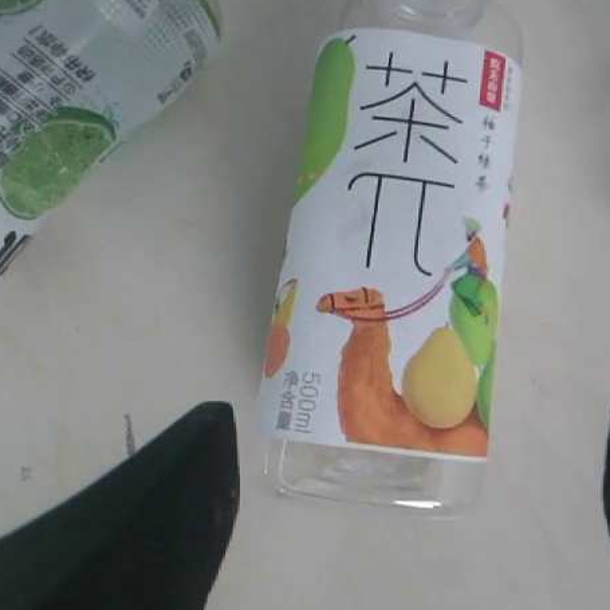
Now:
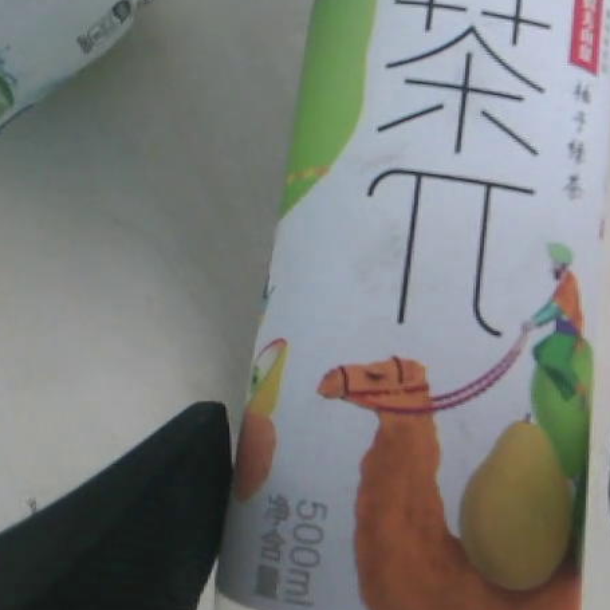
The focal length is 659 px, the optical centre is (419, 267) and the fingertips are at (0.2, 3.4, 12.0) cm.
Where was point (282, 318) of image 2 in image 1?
[294, 266]
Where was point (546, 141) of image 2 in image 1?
[463, 154]
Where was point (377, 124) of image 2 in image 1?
[354, 144]
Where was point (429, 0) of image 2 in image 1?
[388, 66]
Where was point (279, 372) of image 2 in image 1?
[292, 299]
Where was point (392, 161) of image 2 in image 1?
[363, 168]
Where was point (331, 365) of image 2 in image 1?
[324, 292]
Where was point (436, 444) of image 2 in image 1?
[388, 339]
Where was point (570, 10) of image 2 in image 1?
[481, 69]
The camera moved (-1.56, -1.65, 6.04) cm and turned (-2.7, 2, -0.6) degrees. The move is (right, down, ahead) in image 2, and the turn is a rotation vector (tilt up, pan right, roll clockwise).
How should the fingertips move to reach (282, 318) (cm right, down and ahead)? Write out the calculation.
Same point in image 1: (294, 266)
Lens distortion: small
With the camera's turn undone = (294, 266) rotated by (2.7, -2, 0.6) degrees = (270, 233)
Disparity in y = 233 - 318 = -85 px
Pixels from centre = 233 - 267 = -34 px
Depth = (focal length * move down - pixels from centre * move ahead) / disparity = (659 * (-1.65) - (-34) * 6.04) / (-85) = (-1087.35 - (-205.36)) / (-85) = -881.99 / (-85) = 10.4 cm
Right of the camera = (x - centre x) * depth / focal length = (282 - 419) * 10.4 / 659 = -2.2 cm
Down from the camera = (y - centre y) * depth / focal length = (318 - 267) * 10.4 / 659 = 0.8 cm
Offset = (right, down, depth) - fingertips = (-2.2, 0.8, 10.4) - (0.2, 3.4, 12.0) = (-2.4, -2.6, -1.6) cm
Between the fingers? no
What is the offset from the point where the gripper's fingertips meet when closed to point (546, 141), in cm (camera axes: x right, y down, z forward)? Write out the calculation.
Same point in image 1: (463, 154)
Lens distortion: small
With the camera's turn undone = (463, 154) rotated by (2.7, -2, 0.6) degrees = (442, 122)
Disparity in x = 442 - 546 = -104 px
Pixels from centre = 442 - 419 = 23 px
Depth = (focal length * move right - pixels from centre * move ahead) / disparity = (659 * (-1.56) - 23 * 6.04) / (-104) = (-1028.04 - 138.92) / (-104) = -1166.96 / (-104) = 11.2 cm
Right of the camera = (x - centre x) * depth / focal length = (546 - 419) * 11.2 / 659 = 2.2 cm
Down from the camera = (y - centre y) * depth / focal length = (141 - 267) * 11.2 / 659 = -2.1 cm
Offset = (right, down, depth) - fingertips = (2.2, -2.1, 11.2) - (0.2, 3.4, 12.0) = (2.0, -5.5, -0.8) cm
Between the fingers? no
